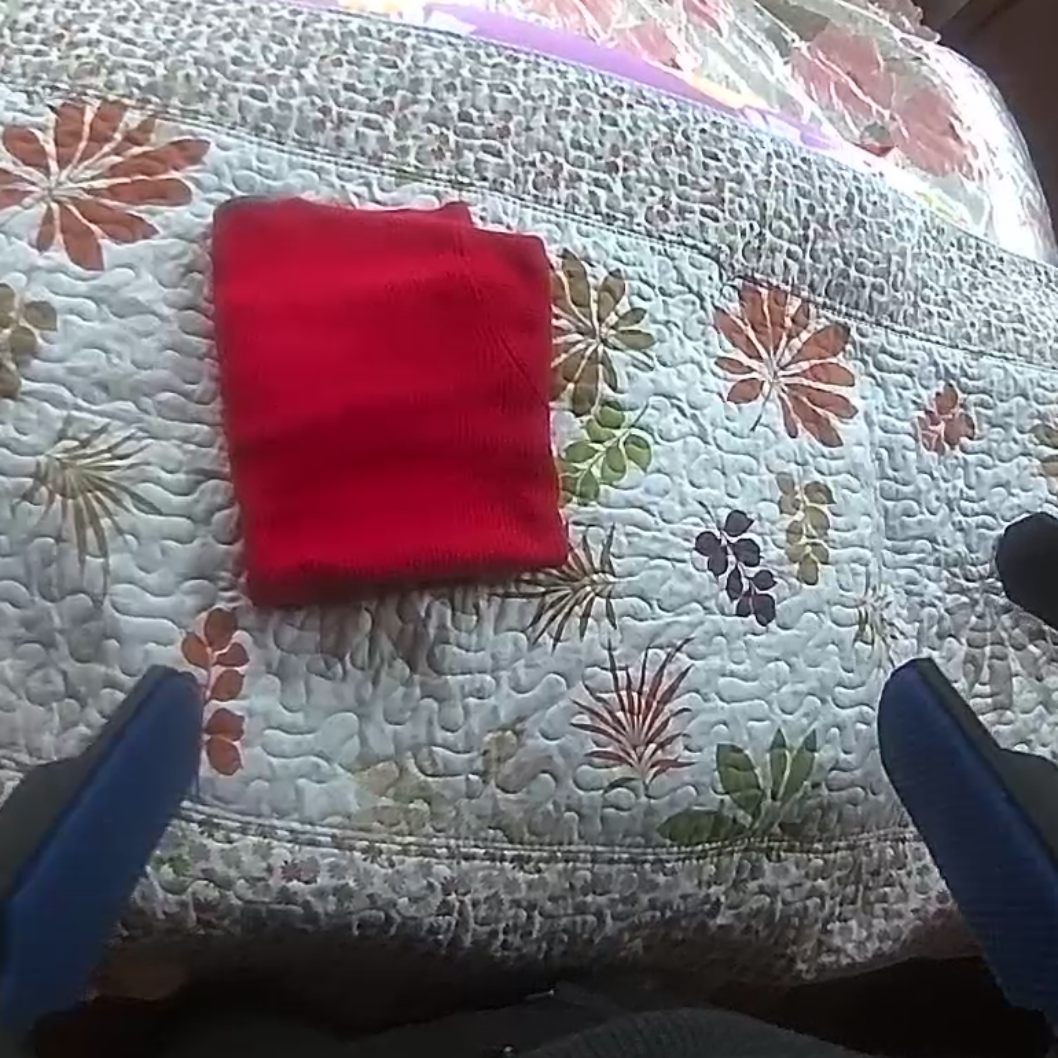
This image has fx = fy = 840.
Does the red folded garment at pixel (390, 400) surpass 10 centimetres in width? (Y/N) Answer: Y.
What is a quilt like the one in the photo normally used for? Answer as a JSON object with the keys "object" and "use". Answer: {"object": "quilt", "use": "covering a bed and keeping people warm"}
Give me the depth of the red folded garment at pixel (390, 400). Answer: Roughly 54.1 centimetres.
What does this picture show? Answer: A folded red piece of knit-looking fabric lies on a pale quilt printed with leaves and flowers, with two blue gripper fingers reaching in from the sides.
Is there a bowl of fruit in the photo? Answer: No, there is no bowl of fruit in the photo.
